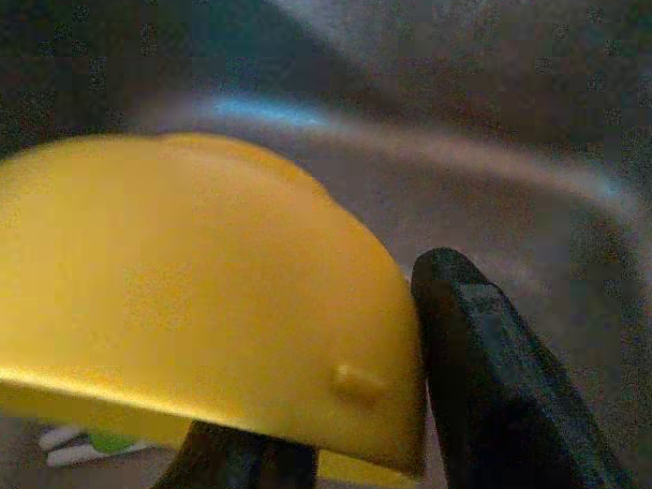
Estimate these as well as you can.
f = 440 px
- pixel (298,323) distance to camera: 6.1 cm.
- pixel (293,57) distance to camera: 22.6 cm.
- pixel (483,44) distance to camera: 20.1 cm.
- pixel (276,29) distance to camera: 21.5 cm.
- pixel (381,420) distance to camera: 6.2 cm.
